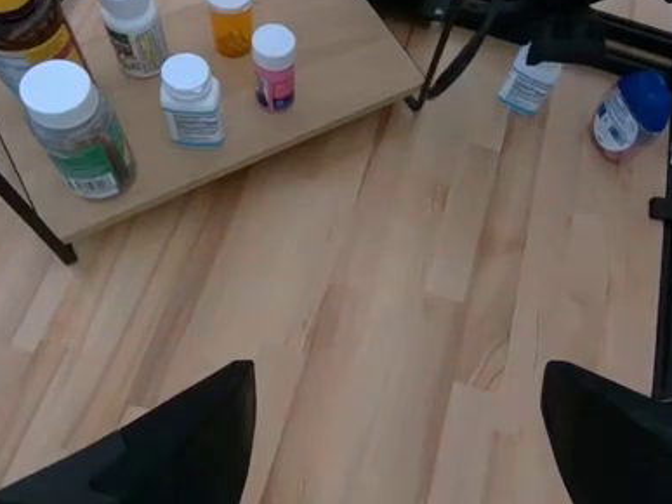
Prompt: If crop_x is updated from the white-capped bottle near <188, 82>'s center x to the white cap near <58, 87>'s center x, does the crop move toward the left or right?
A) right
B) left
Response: B

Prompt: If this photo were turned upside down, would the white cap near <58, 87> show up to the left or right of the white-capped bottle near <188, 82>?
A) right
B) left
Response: A

